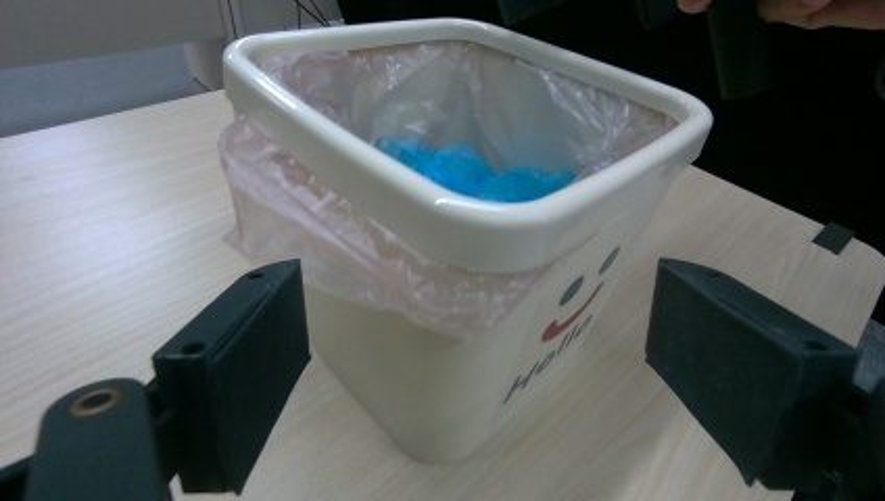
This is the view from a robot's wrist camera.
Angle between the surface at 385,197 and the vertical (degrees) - 14°
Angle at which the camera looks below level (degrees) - 42°
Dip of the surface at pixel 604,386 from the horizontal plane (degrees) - 0°
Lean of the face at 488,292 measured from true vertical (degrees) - 39°
